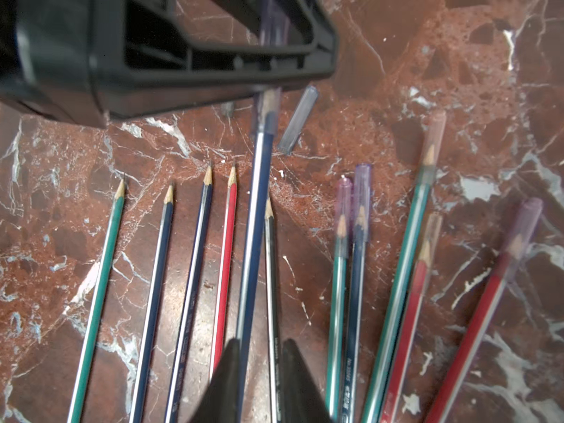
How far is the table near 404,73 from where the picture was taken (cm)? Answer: The depth is 17.3cm.
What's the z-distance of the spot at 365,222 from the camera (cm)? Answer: It's roughly 15.1cm from the lens.
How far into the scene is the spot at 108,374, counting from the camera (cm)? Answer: 15.4cm or so.
